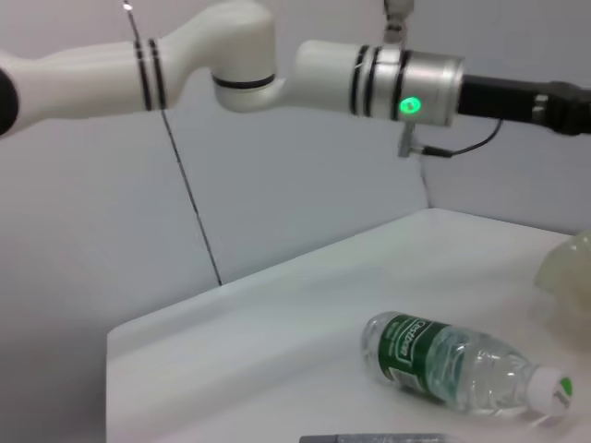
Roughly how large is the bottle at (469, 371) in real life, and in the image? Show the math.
True span ≈ 18.0 cm
Opposite edges: (364, 332), (568, 408)
Apparent span = √((568 − 364)² + (408 − 332)²) = 218 px
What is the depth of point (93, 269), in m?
0.87
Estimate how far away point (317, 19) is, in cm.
90.6
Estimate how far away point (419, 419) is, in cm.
45.0
